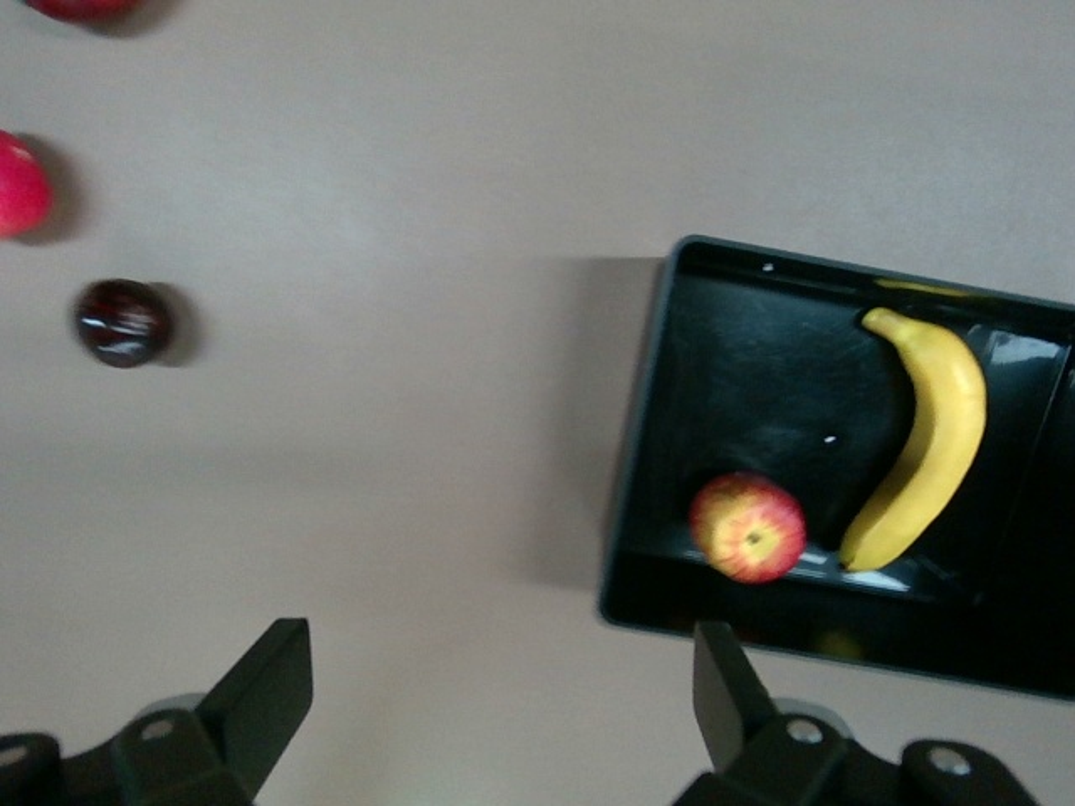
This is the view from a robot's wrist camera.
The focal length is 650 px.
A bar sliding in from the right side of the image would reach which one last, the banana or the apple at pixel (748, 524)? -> The apple
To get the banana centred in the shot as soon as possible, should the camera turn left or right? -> Right
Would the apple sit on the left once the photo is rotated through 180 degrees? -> Yes
